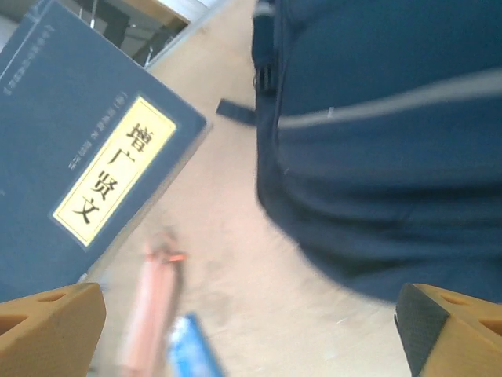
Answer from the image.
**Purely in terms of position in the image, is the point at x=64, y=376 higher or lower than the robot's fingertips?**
In the image, the point at x=64, y=376 appears lower than the robot's fingertips.

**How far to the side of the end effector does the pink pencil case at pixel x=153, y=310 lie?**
6.3 in to the left, approximately.

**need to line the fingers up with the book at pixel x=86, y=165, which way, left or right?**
Left, no doubt.

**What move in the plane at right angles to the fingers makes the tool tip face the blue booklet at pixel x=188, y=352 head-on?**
Move the gripper 3.6 in to the left and 12.7 in down.

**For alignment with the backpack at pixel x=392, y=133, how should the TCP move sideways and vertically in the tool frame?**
The move is 3.8 in to the right and 0.5 in up.

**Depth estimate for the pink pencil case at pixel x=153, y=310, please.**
About 19.0 in from the camera.

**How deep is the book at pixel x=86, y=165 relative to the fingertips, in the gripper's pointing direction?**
Close to 3.5 in.

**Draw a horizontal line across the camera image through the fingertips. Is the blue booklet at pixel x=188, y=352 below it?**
Yes.

